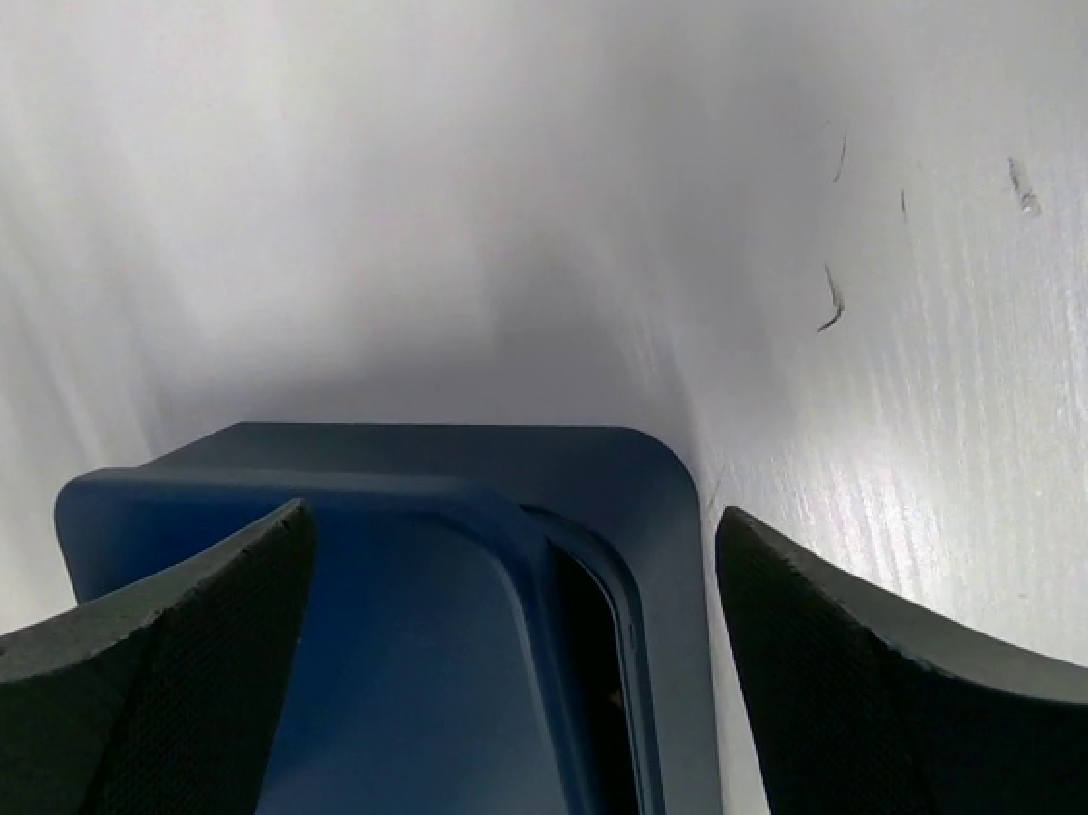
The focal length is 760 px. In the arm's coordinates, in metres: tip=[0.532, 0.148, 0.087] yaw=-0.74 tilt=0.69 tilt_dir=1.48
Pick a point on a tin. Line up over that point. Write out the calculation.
Tin: at (681, 584)
Where the gripper would land: (573, 467)
Error right in the image ~ 0.024 m
Error up in the image ~ -0.034 m
Image right, in the arm's axes = (cos(yaw), sin(yaw)) = (cos(-0.74), sin(-0.74)) = (0.738, -0.674)
Image up, in the arm's axes = (-sin(yaw), cos(yaw)) = (0.674, 0.738)
Move = error right * image right + error up * image up = 0.024 * (0.738, -0.674) + (-0.034) * (0.674, 0.738) = (-0.005, -0.041) m
Goal = tip + move = (0.532, 0.148) + (-0.005, -0.041) = (0.527, 0.107) m
Distance to move = sqrt((-0.005)**2 + (-0.041)**2) = 0.041 m
Lined up already (within 0.02 m)? 0.041 >= 0.02, so no
